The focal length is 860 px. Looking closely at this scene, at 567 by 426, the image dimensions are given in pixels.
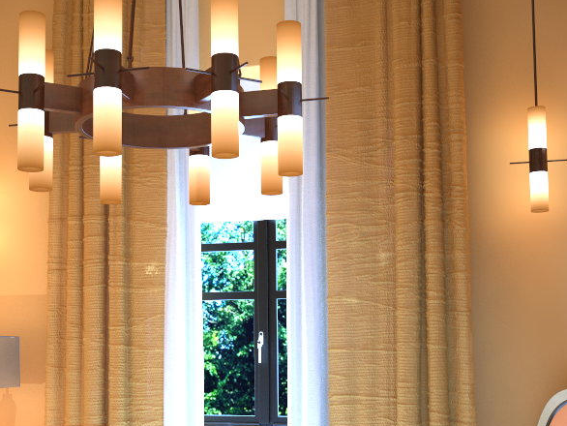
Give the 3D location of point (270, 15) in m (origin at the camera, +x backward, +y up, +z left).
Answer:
(-5.14, 1.15, 0.08)

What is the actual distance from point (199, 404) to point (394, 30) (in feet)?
7.60

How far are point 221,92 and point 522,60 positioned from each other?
2606 millimetres

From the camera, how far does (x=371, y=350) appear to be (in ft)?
15.0

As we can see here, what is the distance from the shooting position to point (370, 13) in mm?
4862

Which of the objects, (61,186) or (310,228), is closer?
(310,228)

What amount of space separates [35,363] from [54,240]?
79cm

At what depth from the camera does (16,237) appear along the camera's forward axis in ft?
17.3

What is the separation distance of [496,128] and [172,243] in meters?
1.89

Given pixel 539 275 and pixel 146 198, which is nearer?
pixel 539 275

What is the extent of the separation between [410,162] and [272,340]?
1.35 m

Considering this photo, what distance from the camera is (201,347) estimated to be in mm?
4867

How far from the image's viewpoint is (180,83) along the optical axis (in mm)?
2858

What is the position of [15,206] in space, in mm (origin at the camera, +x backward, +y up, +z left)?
(-5302, 43, 1680)

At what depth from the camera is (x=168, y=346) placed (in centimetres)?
479

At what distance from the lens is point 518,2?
4.86 metres

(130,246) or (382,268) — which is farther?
(130,246)

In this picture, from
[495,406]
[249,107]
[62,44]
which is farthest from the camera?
[62,44]

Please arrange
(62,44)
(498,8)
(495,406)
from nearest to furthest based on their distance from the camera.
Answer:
(495,406)
(498,8)
(62,44)

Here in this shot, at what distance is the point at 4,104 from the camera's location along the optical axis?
17.8ft

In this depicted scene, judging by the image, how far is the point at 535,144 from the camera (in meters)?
4.48

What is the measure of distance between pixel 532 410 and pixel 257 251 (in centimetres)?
178

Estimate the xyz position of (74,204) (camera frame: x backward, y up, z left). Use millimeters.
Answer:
(-4987, 51, 1231)
